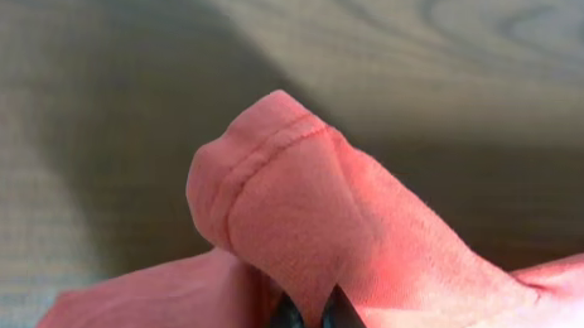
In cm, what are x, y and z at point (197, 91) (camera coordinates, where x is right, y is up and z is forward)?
(-6.4, 5.0, 28.3)

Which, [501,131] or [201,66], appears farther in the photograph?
[501,131]

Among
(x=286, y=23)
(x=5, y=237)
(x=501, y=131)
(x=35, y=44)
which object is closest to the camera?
(x=5, y=237)

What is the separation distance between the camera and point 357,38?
1.119 ft

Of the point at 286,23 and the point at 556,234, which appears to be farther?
the point at 556,234

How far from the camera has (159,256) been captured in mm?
256

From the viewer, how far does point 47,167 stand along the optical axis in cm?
24.3

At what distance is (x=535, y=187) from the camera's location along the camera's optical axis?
0.393 metres

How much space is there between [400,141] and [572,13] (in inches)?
12.52

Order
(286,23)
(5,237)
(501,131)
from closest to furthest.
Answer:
(5,237) < (286,23) < (501,131)

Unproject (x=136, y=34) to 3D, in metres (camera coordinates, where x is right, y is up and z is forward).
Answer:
(-0.102, 0.085, 0.275)

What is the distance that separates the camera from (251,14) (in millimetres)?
308

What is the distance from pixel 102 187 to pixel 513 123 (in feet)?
1.213

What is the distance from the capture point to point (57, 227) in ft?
0.787

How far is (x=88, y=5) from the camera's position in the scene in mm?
267

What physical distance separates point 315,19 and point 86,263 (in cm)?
23.8

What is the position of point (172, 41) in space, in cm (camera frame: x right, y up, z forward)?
(-8.1, 8.4, 28.3)

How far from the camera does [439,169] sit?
0.350 m

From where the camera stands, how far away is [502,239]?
0.365 meters

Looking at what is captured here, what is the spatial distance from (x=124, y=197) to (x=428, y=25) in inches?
11.75

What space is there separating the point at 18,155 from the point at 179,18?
0.133 metres

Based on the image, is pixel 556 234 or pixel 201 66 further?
pixel 556 234
